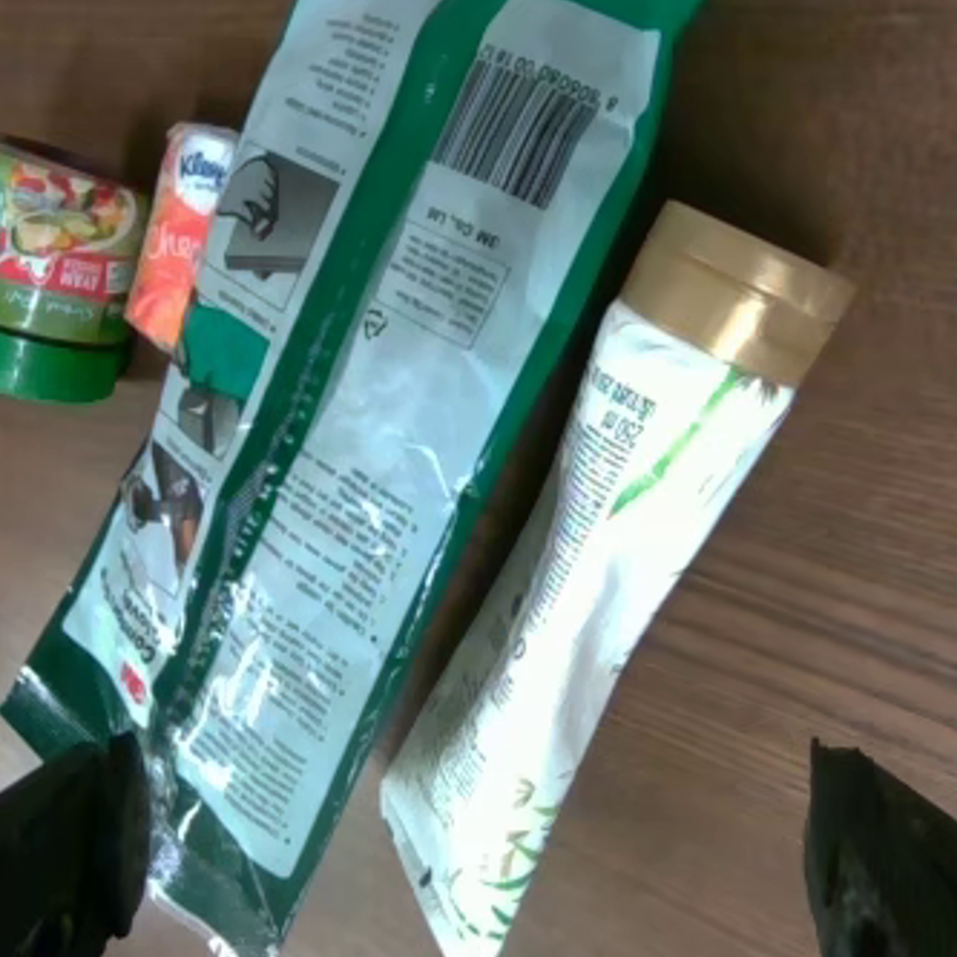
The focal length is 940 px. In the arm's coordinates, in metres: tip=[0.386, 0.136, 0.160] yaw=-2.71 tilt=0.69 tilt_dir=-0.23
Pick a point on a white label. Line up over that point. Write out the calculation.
White label: pixel (673, 423)
Going straight down, the gripper lands at: (815, 586)
Offset right in the picture ≈ -0.020 m
Offset up in the picture ≈ 0.040 m
Picture right, in the arm's axes = (cos(yaw), sin(yaw)) = (cos(-2.71), sin(-2.71)) = (-0.908, -0.418)
Picture up, in the arm's axes = (-sin(yaw), cos(yaw)) = (0.418, -0.908)
Move = offset right · picture right + offset up · picture up = -0.020 · (-0.908, -0.418) + 0.040 · (0.418, -0.908) = (0.035, -0.028) m
Target = tip + move = (0.386, 0.136) + (0.035, -0.028) = (0.421, 0.108) m
Length of the move = √(0.035² + (-0.028)²) = 0.045 m
Lined up before moving (within 0.02 m)? 0.045 ≥ 0.02, so no
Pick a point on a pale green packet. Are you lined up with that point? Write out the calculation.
Pale green packet: pixel (449, 130)
Going straight down, the gripper lands at: (815, 586)
Offset right in the picture ≈ -0.079 m
Offset up in the picture ≈ 0.113 m
Picture right, in the arm's axes = (cos(yaw), sin(yaw)) = (cos(-2.71), sin(-2.71)) = (-0.908, -0.418)
Picture up, in the arm's axes = (-sin(yaw), cos(yaw)) = (0.418, -0.908)
Move = offset right · picture right + offset up · picture up = -0.079 · (-0.908, -0.418) + 0.113 · (0.418, -0.908) = (0.119, -0.070) m
Target = tip + move = (0.386, 0.136) + (0.119, -0.070) = (0.505, 0.066) m
Length of the move = √(0.119² + (-0.070)²) = 0.138 m
Lined up (within 0.02 m)? 0.138 ≥ 0.02, so no
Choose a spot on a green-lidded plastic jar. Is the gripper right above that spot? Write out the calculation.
Green-lidded plastic jar: pixel (47, 234)
Going straight down, the gripper lands at: (815, 586)
Offset right in the picture ≈ -0.239 m
Offset up in the picture ≈ 0.105 m
Picture right, in the arm's axes = (cos(yaw), sin(yaw)) = (cos(-2.71), sin(-2.71)) = (-0.908, -0.418)
Picture up, in the arm's axes = (-sin(yaw), cos(yaw)) = (0.418, -0.908)
Move = offset right · picture right + offset up · picture up = -0.239 · (-0.908, -0.418) + 0.105 · (0.418, -0.908) = (0.261, 0.005) m
Target = tip + move = (0.386, 0.136) + (0.261, 0.005) = (0.647, 0.141) m
Length of the move = √(0.261² + 0.005²) = 0.261 m
Lined up (within 0.02 m)? 0.261 ≥ 0.02, so no
